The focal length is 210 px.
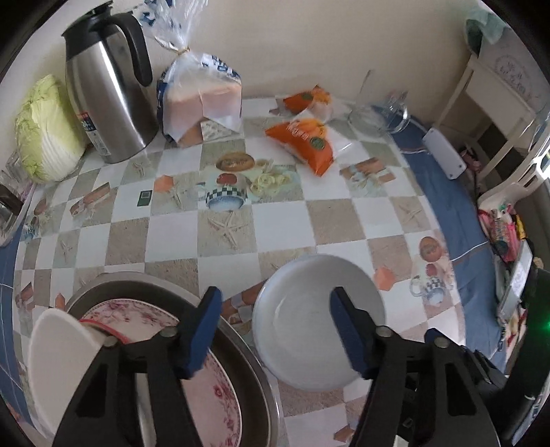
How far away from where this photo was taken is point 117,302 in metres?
0.14

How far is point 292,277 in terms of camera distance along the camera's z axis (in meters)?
0.18

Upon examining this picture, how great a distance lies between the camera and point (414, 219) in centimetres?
26.7

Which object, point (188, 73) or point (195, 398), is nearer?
point (195, 398)

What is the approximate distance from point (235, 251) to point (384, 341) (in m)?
0.18

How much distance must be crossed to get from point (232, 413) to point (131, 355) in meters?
0.11

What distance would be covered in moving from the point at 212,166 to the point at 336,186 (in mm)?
173

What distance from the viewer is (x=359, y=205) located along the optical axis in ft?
0.88

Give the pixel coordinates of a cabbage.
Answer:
(45, 134)

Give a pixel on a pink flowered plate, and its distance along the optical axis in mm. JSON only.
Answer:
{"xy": [206, 395], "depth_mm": 136}

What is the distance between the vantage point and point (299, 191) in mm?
266

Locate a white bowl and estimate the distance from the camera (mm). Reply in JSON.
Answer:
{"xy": [309, 309], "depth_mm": 193}

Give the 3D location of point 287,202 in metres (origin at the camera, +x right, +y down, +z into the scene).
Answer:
(0.016, -0.041, 0.258)

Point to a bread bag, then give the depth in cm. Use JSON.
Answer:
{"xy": [199, 100], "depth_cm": 21.0}

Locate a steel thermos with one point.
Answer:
(107, 86)

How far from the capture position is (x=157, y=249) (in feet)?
0.72

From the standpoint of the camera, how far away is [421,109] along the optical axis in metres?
0.40

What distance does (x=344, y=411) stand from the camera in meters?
0.16

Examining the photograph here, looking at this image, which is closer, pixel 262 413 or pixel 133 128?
pixel 262 413

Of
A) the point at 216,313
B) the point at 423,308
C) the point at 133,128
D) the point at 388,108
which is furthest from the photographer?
the point at 388,108

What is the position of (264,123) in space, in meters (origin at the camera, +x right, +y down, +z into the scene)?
(-0.016, -0.191, 0.321)

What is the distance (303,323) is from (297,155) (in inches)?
8.55

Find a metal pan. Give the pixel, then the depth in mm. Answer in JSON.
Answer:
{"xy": [248, 371], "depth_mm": 128}
